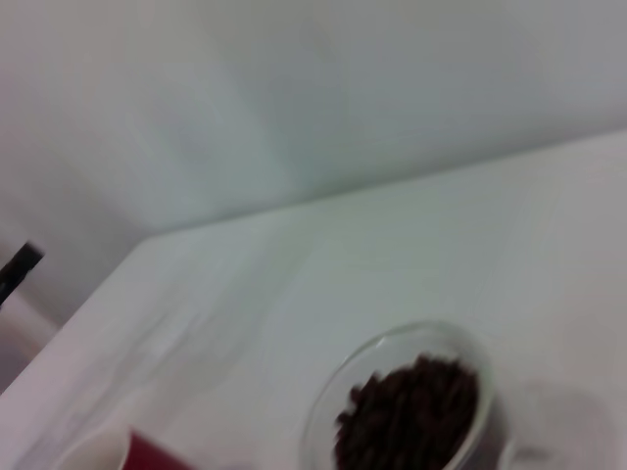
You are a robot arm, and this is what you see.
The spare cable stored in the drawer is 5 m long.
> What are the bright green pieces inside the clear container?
The pieces are dark brown, not green.
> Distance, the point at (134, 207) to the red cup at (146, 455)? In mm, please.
It comes to 563 mm.
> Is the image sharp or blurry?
The image is blurry, with soft edges throughout.
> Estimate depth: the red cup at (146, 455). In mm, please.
325 mm from the camera.
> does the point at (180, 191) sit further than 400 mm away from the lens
yes
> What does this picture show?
A blurry view of a white surface against a pale wall, with a clear container of dark brown pieces and part of a red and white object at the bottom edge.
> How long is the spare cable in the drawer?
The spare cable is 5 m long.
